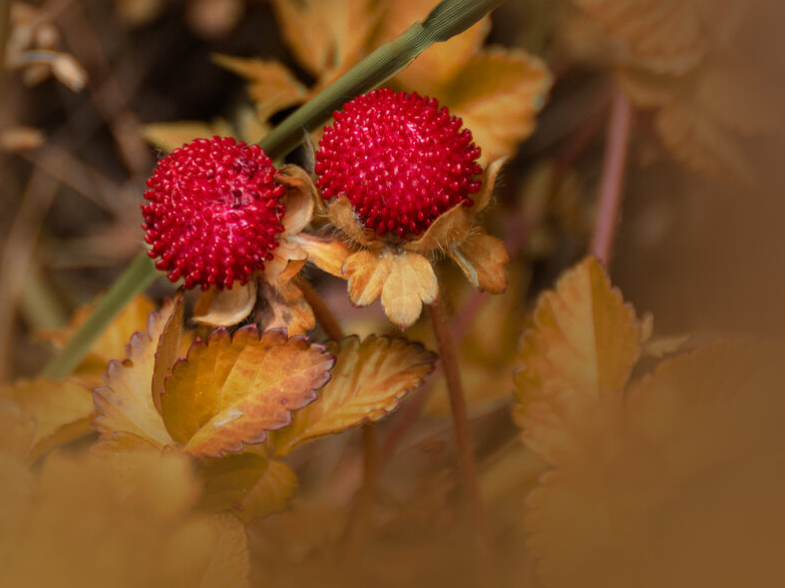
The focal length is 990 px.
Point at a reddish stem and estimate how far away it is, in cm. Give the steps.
Pixel: (460, 427)
Edge pixels: (436, 305), (484, 557)
Size in the image = sqrt((484 - 436)^2 + (557 - 305)^2) = 257 px
Physical size ≈ 2.0 cm
Distance from the camera = focal length * physical size / size in the image = 990 * 2.0 / 257 = 7.7 cm
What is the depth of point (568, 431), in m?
0.076
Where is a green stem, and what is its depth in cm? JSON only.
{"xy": [407, 47], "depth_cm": 7.4}
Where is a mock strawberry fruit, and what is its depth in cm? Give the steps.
Pixel: (397, 160)
Edge pixels: (319, 145), (478, 179)
Size in the image = sqrt((478 - 319)^2 + (179 - 145)^2) = 163 px
Physical size ≈ 1.1 cm
Distance from the camera = focal length * physical size / size in the image = 990 * 1.1 / 163 = 6.7 cm
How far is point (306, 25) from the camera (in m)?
0.092
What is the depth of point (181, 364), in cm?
7.0
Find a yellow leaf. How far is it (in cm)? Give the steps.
Pixel: (573, 361)
Edge pixels: (544, 460), (602, 267)
Size in the image = sqrt((602 - 544)^2 + (460 - 267)^2) = 202 px
Physical size ≈ 1.6 cm
Distance from the camera = focal length * physical size / size in the image = 990 * 1.6 / 202 = 7.8 cm
